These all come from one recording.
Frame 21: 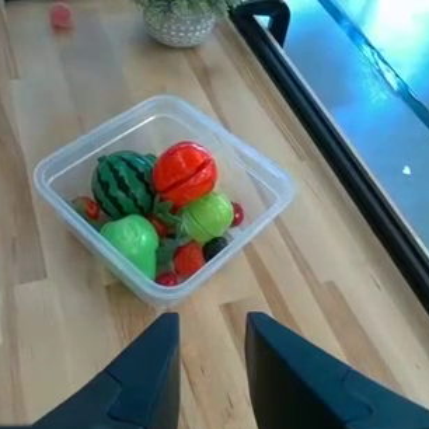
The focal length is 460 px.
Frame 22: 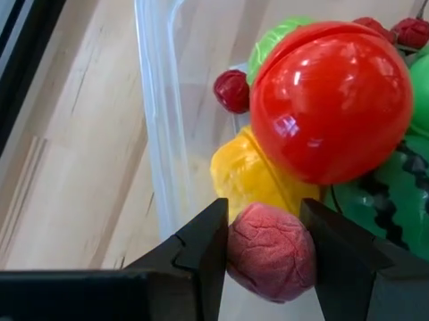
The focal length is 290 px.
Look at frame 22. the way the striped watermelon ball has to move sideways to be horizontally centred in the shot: left.
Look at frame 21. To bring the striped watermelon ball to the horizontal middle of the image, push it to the right.
